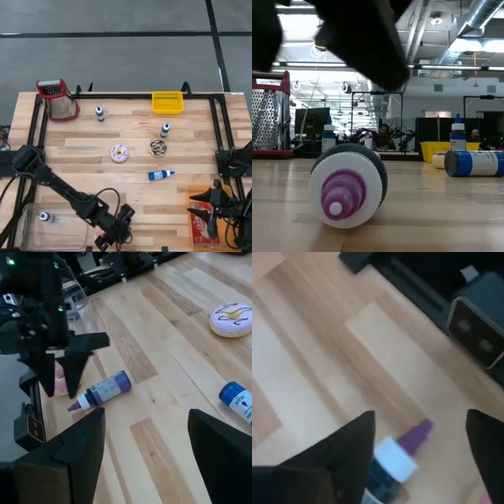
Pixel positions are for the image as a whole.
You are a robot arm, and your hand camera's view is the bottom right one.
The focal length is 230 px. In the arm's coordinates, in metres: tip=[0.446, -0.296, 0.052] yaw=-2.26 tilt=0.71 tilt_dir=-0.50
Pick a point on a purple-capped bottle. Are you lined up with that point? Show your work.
Purple-capped bottle: pixel (396, 457)
Spot straight below the gripper: (430, 433)
Gap right in the image ~ -0.018 m
Gap up in the image ~ -0.016 m
Image right, in the arm's axes = (cos(yaw), sin(yaw)) = (cos(-2.26), sin(-2.26)) = (-0.636, -0.772)
Image up, in the arm's axes = (-sin(yaw), cos(yaw)) = (0.772, -0.636)
Move = gap right * image right + gap up * image up = -0.018 * (-0.636, -0.772) + (-0.016) * (0.772, -0.636) = (-0.001, 0.024) m
Target = tip + move = (0.446, -0.296) + (-0.001, 0.024) = (0.445, -0.272) m
Distance to move = sqrt((-0.001)**2 + 0.024**2) = 0.024 m
Lined up (within 0.02 m)? 0.024 >= 0.02, so no
